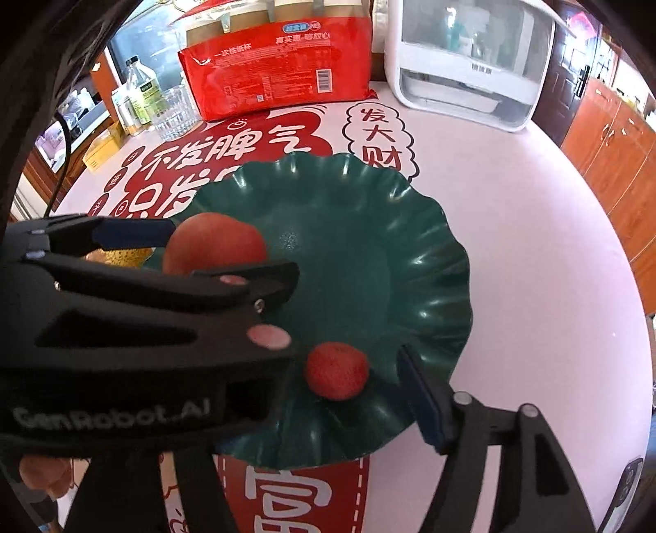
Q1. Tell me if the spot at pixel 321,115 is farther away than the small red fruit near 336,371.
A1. Yes

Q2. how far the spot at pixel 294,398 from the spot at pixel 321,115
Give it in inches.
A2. 13.8 in

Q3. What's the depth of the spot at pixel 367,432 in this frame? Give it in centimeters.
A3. 10.8 cm

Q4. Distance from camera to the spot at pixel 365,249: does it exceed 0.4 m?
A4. No

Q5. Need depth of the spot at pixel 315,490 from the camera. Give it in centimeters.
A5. 11.3 cm

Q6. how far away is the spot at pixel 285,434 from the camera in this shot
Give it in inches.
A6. 4.5 in

